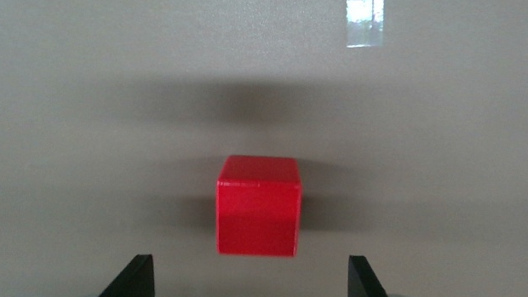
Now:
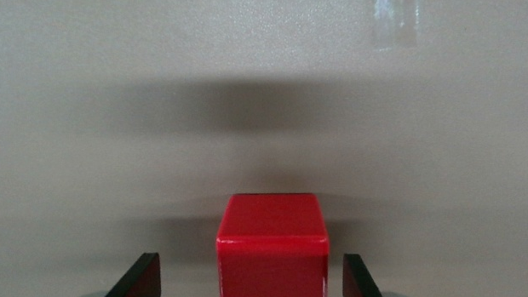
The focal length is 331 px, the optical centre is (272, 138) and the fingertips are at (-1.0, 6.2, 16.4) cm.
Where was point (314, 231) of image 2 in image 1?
[292, 180]
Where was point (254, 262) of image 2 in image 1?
[244, 200]
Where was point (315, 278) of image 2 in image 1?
[290, 215]
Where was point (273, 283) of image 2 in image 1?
[258, 217]
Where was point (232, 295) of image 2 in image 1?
[226, 225]
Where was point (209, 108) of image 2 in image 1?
[210, 98]
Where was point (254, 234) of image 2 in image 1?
[245, 180]
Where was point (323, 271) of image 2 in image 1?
[296, 210]
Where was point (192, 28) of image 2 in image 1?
[204, 20]
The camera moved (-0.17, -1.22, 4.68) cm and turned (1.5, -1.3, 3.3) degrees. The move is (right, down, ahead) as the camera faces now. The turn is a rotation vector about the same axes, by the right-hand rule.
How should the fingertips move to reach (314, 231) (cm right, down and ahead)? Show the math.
In image 1: (292, 180)
Lens distortion: small
Without the rotation = (292, 180) rotated by (-1.5, 1.3, -3.3) degrees = (302, 187)
Disparity in y = 187 - 231 = -44 px
Pixels from centre = 187 - 138 = 49 px
Depth = (focal length · move down - pixels from centre · move ahead) / disparity = (331 · (-1.22) - 49 · 4.68) / (-44) = (-403.82 - 229.32) / (-44) = -633.14 / (-44) = 14.4 cm
Right of the camera = (x - centre x) · depth / focal length = (314 - 272) · 14.4 / 331 = 1.8 cm
Down from the camera = (y - centre y) · depth / focal length = (231 - 138) · 14.4 / 331 = 4.0 cm
From the fingertips = (right, down, depth) - fingertips = (1.8, 4.0, 14.4) - (-1.0, 6.2, 16.4) = (2.8, -2.2, -2.0) cm
Between the fingers? no
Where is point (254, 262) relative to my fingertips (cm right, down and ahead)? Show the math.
In image 1: (244, 200)
Lens distortion: small
Without the rotation = (244, 200) rotated by (-1.5, 1.3, -3.3) degrees = (255, 210)
Disparity in y = 210 - 262 = -52 px
Pixels from centre = 210 - 138 = 72 px
Depth = (focal length · move down - pixels from centre · move ahead) / disparity = (331 · (-1.22) - 72 · 4.68) / (-52) = (-403.82 - 336.96) / (-52) = -740.78 / (-52) = 14.2 cm
Right of the camera = (x - centre x) · depth / focal length = (254 - 272) · 14.2 / 331 = -0.8 cm
Down from the camera = (y - centre y) · depth / focal length = (262 - 138) · 14.2 / 331 = 5.3 cm
From the fingertips = (right, down, depth) - fingertips = (-0.8, 5.3, 14.2) - (-1.0, 6.2, 16.4) = (0.2, -0.9, -2.2) cm
Between the fingers? maybe
